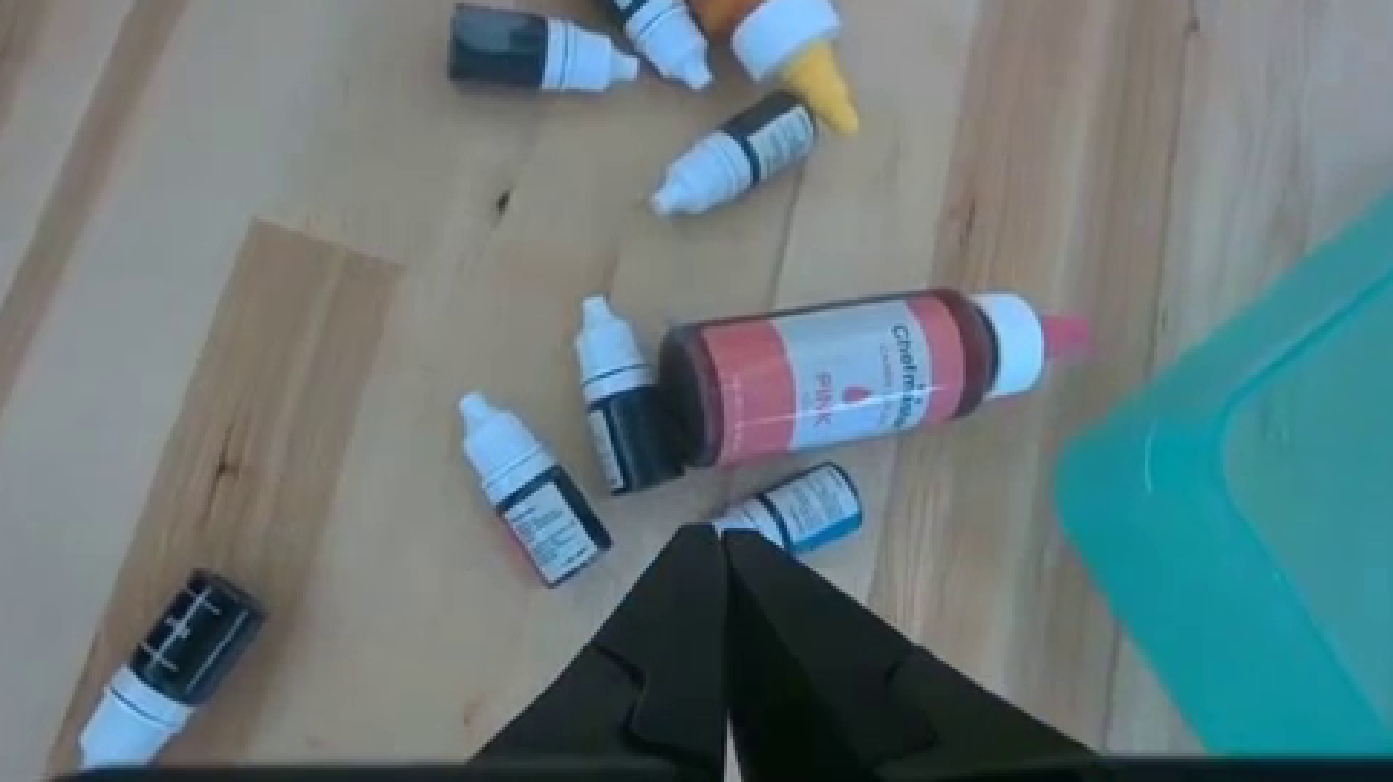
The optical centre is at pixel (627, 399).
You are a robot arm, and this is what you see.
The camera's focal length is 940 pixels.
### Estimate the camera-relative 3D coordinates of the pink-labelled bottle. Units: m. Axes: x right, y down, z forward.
(0.041, -0.005, 0.218)

